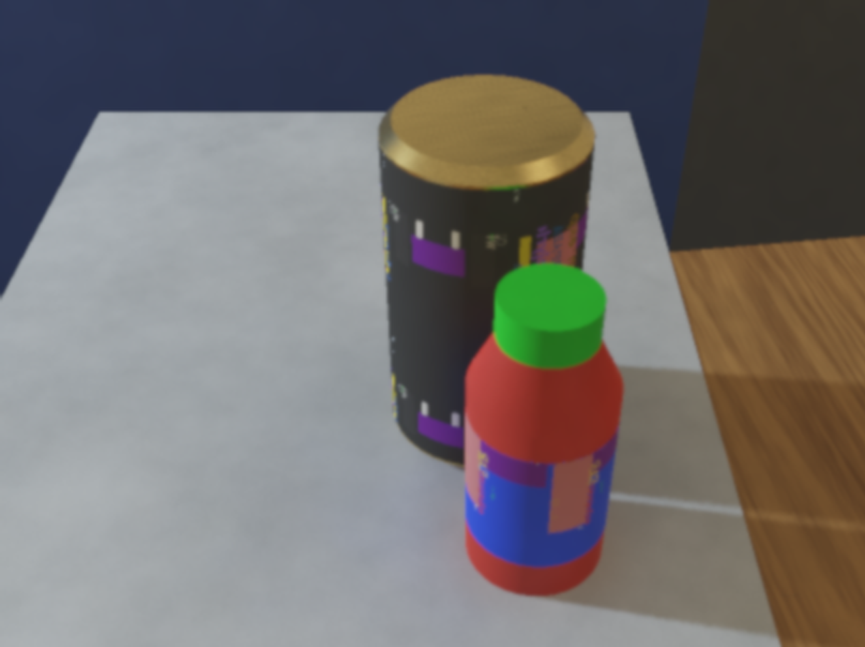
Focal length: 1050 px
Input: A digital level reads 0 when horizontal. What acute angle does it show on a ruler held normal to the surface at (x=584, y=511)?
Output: 0 degrees.
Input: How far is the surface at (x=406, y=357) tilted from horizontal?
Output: 90 degrees.
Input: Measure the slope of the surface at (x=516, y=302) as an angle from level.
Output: 0 degrees.
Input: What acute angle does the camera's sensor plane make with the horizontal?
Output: 51 degrees.
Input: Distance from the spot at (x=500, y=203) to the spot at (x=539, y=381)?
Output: 5 cm.
